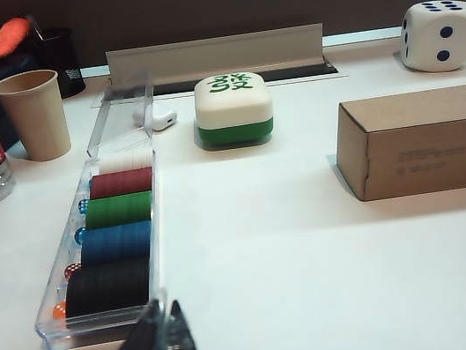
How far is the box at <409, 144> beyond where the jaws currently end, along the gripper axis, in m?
0.22 m
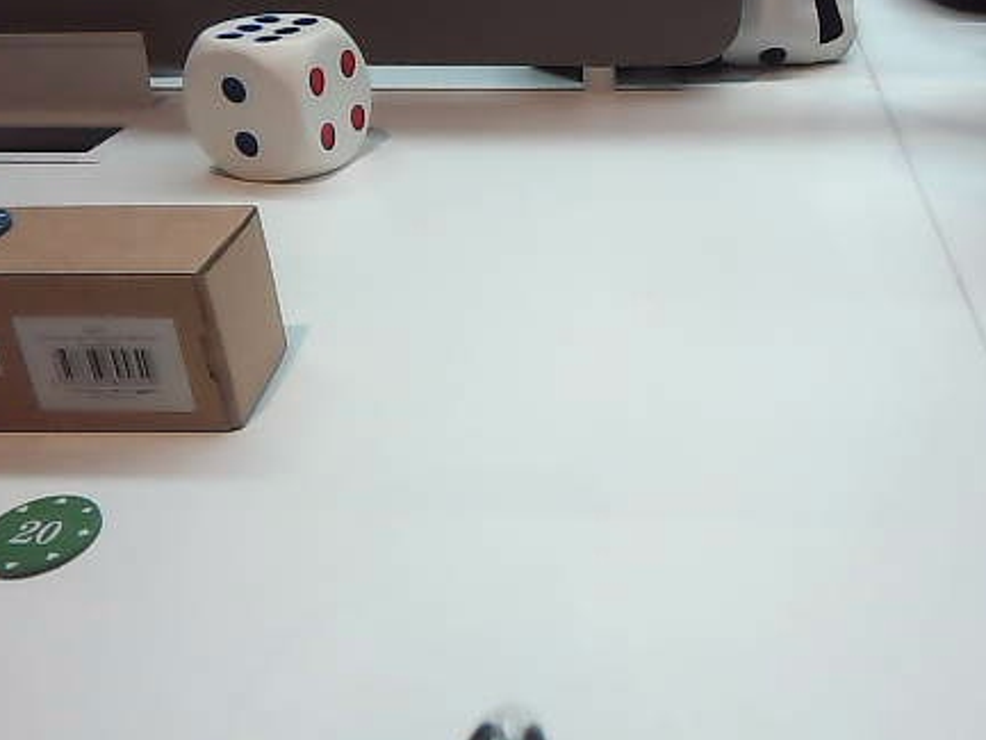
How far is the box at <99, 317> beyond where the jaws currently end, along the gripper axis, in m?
0.26 m
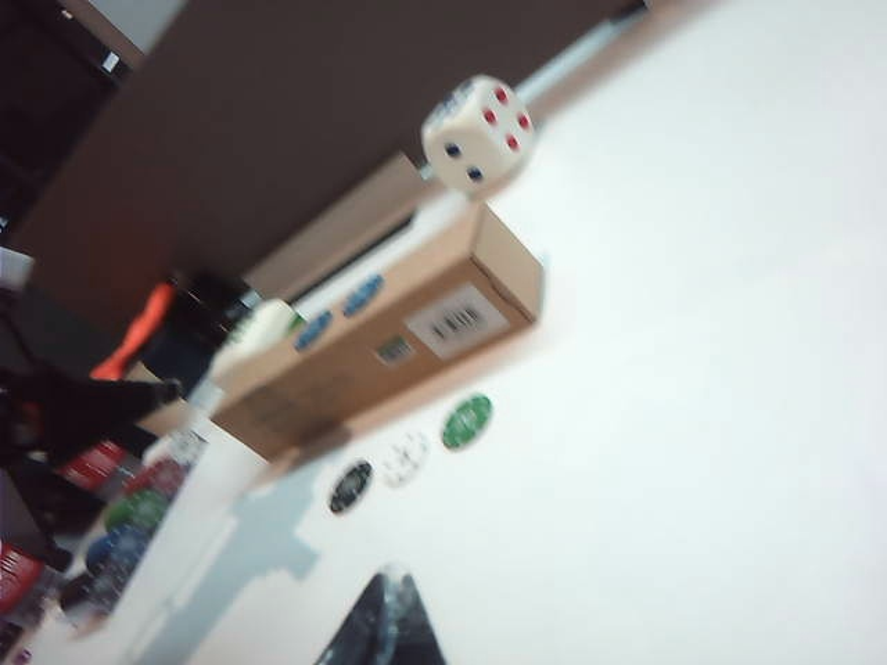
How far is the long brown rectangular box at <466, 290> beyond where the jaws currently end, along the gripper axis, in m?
0.28 m
